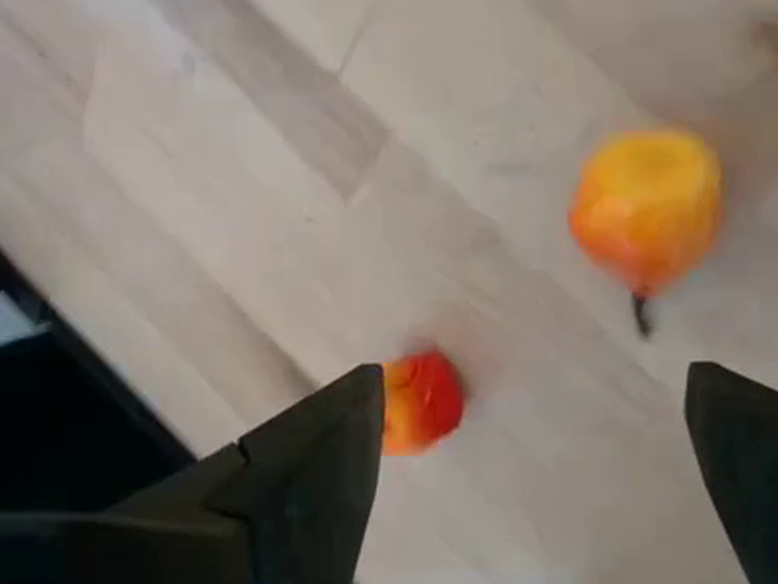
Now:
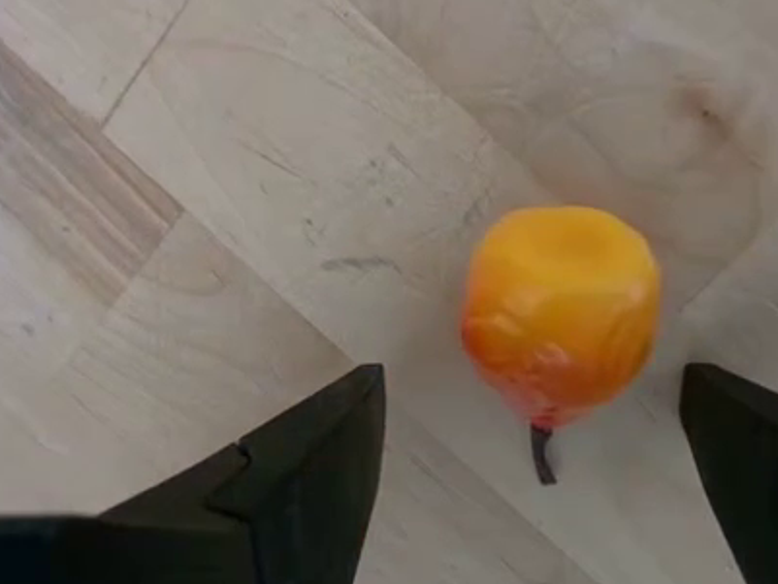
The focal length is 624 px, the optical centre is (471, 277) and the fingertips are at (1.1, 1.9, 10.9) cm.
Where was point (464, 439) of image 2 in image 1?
[585, 296]
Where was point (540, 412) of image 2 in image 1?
[636, 284]
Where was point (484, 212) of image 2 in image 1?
[598, 129]
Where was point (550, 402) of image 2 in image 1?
[640, 279]
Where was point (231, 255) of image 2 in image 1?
[423, 163]
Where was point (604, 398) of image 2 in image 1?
[687, 271]
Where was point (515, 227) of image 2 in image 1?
[610, 150]
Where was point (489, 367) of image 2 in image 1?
[592, 254]
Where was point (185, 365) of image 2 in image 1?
[397, 240]
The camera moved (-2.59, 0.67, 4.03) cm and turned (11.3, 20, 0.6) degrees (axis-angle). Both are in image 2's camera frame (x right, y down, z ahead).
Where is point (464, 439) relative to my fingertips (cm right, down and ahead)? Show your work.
Same point in image 1: (585, 296)
Lens distortion: small
With the camera's turn undone = (585, 296) rotated by (-11.3, -20, -0.6) degrees = (365, 423)
Shift in x = 365 - 464 = -99 px
Pixels from centre = 365 - 471 = -106 px
Depth = (focal length * move right - pixels from centre * move ahead) / shift = (624 * (-2.59) - (-106) * 4.03) / (-99) = (-1616.16 - (-427.18)) / (-99) = -1188.98 / (-99) = 12.0 cm
Right of the camera = (x - centre x) * depth / focal length = (464 - 471) * 12.0 / 624 = -0.1 cm
Down from the camera = (y - centre y) * depth / focal length = (439 - 277) * 12.0 / 624 = 3.1 cm
From the fingertips = (right, down, depth) - fingertips = (-0.1, 3.1, 12.0) - (1.1, 1.9, 10.9) = (-1.2, 1.2, 1.1) cm
Between the fingers? maybe
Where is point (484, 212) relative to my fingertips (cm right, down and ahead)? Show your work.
Same point in image 1: (598, 129)
Lens distortion: small
With the camera's turn undone = (598, 129) rotated by (-11.3, -20, -0.6) degrees = (376, 257)
Shift in x = 376 - 484 = -108 px
Pixels from centre = 376 - 471 = -95 px
Depth = (focal length * move right - pixels from centre * move ahead) / shift = (624 * (-2.59) - (-95) * 4.03) / (-108) = (-1616.16 - (-382.85)) / (-108) = -1233.31 / (-108) = 11.4 cm
Right of the camera = (x - centre x) * depth / focal length = (484 - 471) * 11.4 / 624 = 0.2 cm
Down from the camera = (y - centre y) * depth / focal length = (212 - 277) * 11.4 / 624 = -1.2 cm
From the fingertips = (right, down, depth) - fingertips = (0.2, -1.2, 11.4) - (1.1, 1.9, 10.9) = (-0.9, -3.1, 0.5) cm
Between the fingers? no
